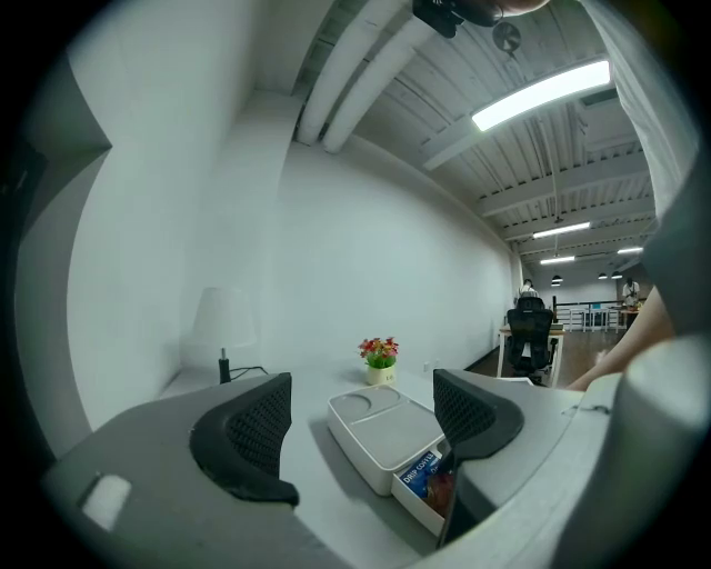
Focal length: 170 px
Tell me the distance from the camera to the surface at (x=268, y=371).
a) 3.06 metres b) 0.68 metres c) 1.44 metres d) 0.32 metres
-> b
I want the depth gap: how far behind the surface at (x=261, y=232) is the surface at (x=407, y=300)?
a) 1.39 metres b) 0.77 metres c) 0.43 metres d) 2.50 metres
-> b
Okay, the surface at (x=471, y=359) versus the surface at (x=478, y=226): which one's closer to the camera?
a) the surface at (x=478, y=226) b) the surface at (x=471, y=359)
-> b
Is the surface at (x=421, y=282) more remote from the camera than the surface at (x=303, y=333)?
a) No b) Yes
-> b
